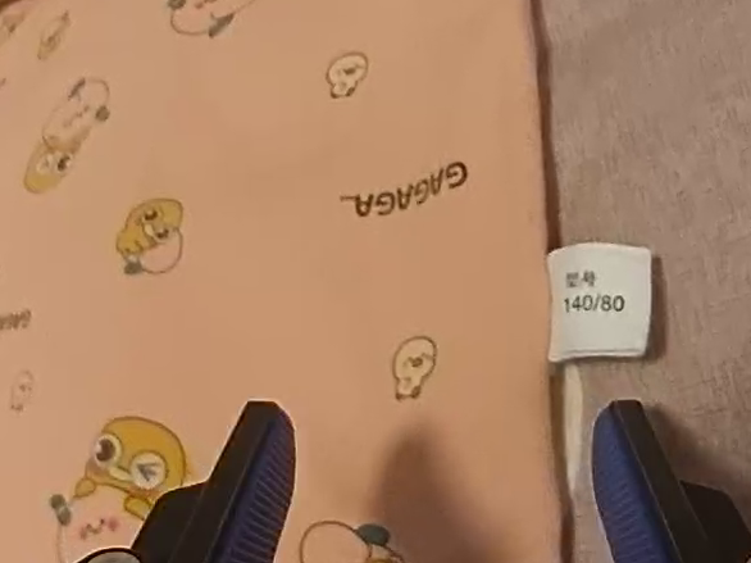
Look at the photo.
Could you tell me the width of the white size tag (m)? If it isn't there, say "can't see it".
0.018 m
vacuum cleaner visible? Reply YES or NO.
NO
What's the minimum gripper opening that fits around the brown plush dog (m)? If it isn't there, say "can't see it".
can't see it
